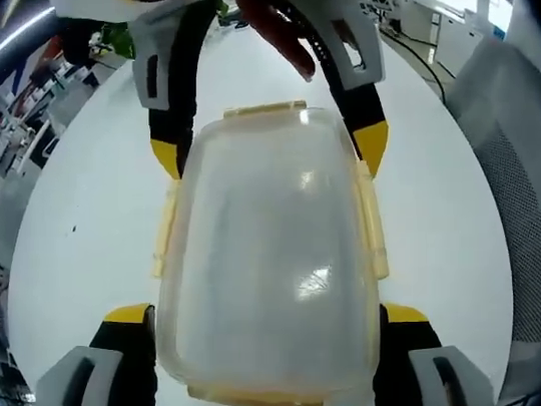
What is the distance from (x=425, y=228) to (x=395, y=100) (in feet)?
0.609

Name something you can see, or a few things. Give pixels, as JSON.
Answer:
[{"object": "clear plastic food container", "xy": [264, 256]}, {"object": "white table", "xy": [90, 206]}]

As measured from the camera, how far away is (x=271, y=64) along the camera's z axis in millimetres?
325

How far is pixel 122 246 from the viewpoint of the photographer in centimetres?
20.2

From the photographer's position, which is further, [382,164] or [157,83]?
[382,164]

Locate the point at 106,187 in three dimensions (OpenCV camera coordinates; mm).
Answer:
(-259, -25, 262)

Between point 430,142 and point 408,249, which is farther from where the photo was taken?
point 430,142

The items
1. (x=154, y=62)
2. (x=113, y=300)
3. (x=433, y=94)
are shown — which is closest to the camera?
(x=154, y=62)

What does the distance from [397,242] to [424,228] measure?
0.105ft

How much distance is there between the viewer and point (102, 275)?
19.0 cm

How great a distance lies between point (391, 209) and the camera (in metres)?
0.164

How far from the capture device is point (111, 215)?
231 mm

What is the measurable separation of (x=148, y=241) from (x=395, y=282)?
23.6 cm

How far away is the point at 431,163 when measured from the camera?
0.578ft

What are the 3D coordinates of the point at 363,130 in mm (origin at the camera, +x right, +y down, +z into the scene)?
(47, -37, 97)

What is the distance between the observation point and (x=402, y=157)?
18.6 centimetres

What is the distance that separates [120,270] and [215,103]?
0.261 meters

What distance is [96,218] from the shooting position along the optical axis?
237 mm
